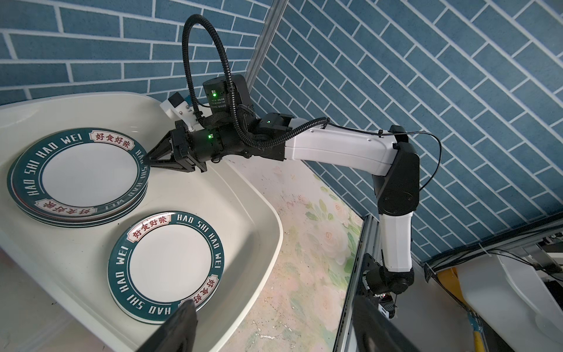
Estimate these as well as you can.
Given 20 centimeters, is pixel (230, 165) nearer the camera than that?
a. No
b. Yes
a
Would you say pixel (420, 221) or pixel (482, 96) is farther from the camera?
a. pixel (420, 221)
b. pixel (482, 96)
a
Distance of pixel (420, 221) relative to pixel (240, 25)?
a. 47.9 centimeters
b. 89.4 centimeters
b
